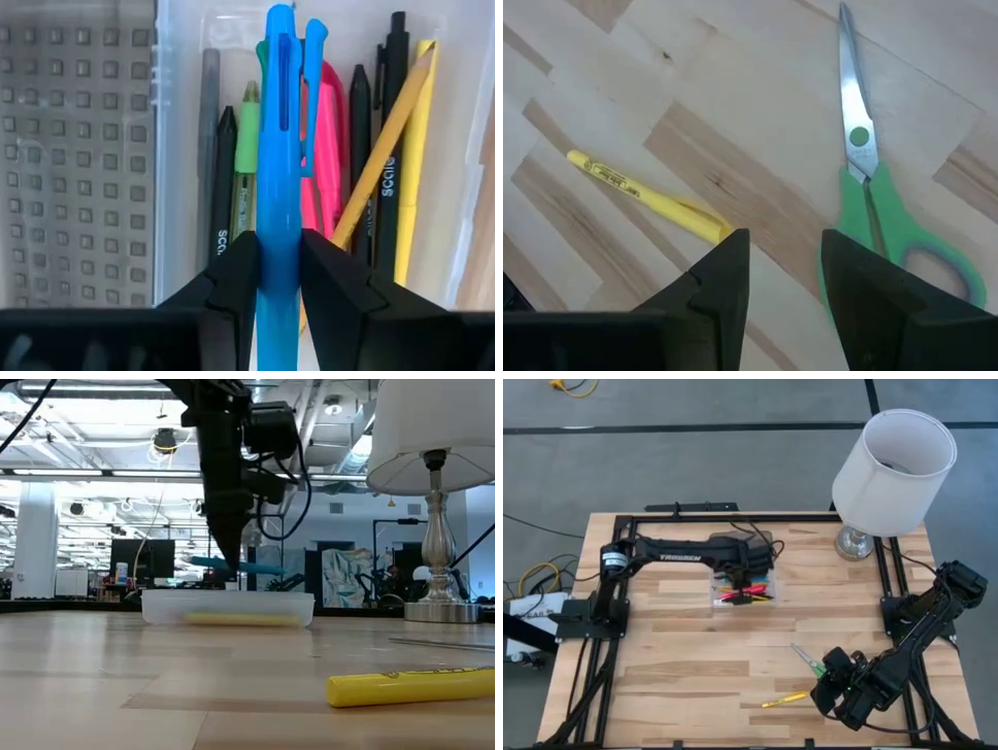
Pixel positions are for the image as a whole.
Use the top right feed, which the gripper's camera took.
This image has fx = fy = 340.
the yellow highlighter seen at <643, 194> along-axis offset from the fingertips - 10.5 cm
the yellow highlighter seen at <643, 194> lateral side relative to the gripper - left
